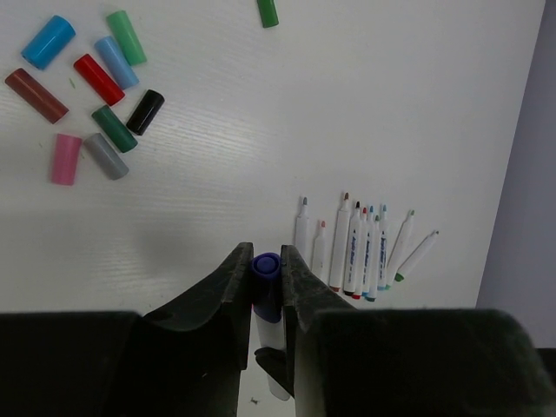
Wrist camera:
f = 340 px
Question: quick check: the point at <412, 281> or the point at <254, 291> closer to cam?
Answer: point at <254, 291>

Question: distance camera the point at <121, 214>
Give it in m. Roughly is fine.
Answer: 0.23

Question: How far is the point at <470, 58> from me, looking through this camera in m? Roughly is fine.
Answer: 0.48

Question: What distance is the point at <412, 234> from the camera at in m? Roughly is fine.
Answer: 0.47

Question: the point at <220, 203> or the point at <366, 248> nearer to camera
Answer: point at <220, 203>

